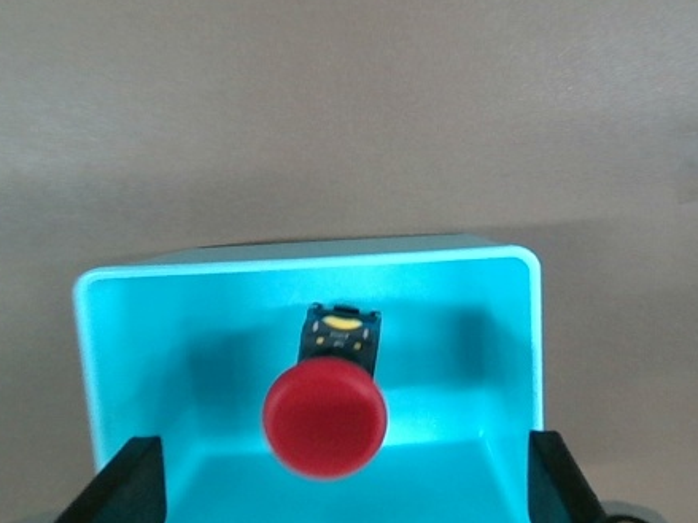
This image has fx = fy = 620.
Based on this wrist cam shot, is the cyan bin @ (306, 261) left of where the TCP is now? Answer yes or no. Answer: yes
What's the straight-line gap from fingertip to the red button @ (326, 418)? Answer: 2.0cm
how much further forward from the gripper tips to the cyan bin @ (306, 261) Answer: 2.6cm
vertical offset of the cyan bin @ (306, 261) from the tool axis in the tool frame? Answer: up 4.6cm
